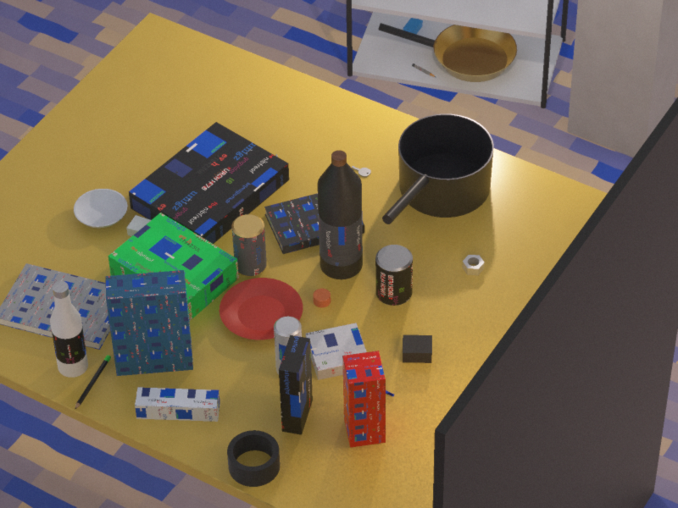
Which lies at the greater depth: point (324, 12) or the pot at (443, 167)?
point (324, 12)

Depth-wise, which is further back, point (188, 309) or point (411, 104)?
point (411, 104)

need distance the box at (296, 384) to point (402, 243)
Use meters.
0.57

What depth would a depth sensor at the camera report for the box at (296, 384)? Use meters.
4.08

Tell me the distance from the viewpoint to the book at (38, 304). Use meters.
4.41

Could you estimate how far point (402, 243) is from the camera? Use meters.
4.53

